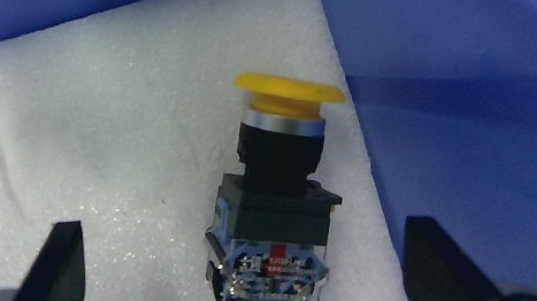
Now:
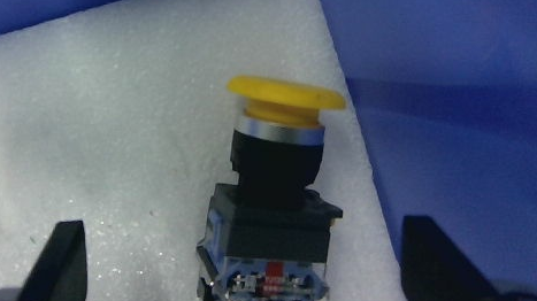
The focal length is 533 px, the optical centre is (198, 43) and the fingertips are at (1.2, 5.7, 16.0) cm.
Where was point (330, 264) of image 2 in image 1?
[330, 249]
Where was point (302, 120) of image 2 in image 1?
[304, 112]
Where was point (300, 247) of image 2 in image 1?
[302, 231]
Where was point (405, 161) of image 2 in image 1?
[401, 153]
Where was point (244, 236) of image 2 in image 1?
[250, 220]
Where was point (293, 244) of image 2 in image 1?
[296, 228]
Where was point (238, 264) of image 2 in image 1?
[245, 246]
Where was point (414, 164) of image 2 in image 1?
[409, 156]
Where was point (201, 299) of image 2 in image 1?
[210, 281]
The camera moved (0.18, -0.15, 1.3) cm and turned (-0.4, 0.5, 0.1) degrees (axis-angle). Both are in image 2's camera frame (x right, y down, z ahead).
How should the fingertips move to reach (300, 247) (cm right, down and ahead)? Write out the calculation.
Match in image 1: (302, 231)
Lens distortion: small
With the camera's turn undone = (302, 231) rotated by (0.4, -0.5, -0.1) degrees = (297, 226)
Parallax in y = 226 - 247 = -21 px
Pixels from centre = 226 - 43 = 183 px
Depth = (focal length * move down - pixels from centre * move ahead) / parallax = (533 * (-0.15) - 183 * 1.3) / (-21) = (-79.95 - 237.9) / (-21) = -317.85 / (-21) = 15.1 cm
Right of the camera = (x - centre x) * depth / focal length = (300 - 198) * 15.1 / 533 = 2.9 cm
Down from the camera = (y - centre y) * depth / focal length = (247 - 43) * 15.1 / 533 = 5.8 cm
Offset = (right, down, depth) - fingertips = (2.9, 5.8, 15.1) - (1.2, 5.7, 16.0) = (1.7, 0.1, -0.9) cm
Between the fingers? yes
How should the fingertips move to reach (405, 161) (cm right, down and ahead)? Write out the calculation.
Match in image 1: (401, 153)
Lens distortion: small, but there's too little parallax to triangulate reliably
Depth: about 17.4 cm
Right of the camera = (x - centre x) * depth / focal length = (405 - 198) * 17.4 / 533 = 6.8 cm
Down from the camera = (y - centre y) * depth / focal length = (161 - 43) * 17.4 / 533 = 3.9 cm
Offset = (right, down, depth) - fingertips = (6.8, 3.9, 17.4) - (1.2, 5.7, 16.0) = (5.6, -1.8, 1.4) cm
Between the fingers? no
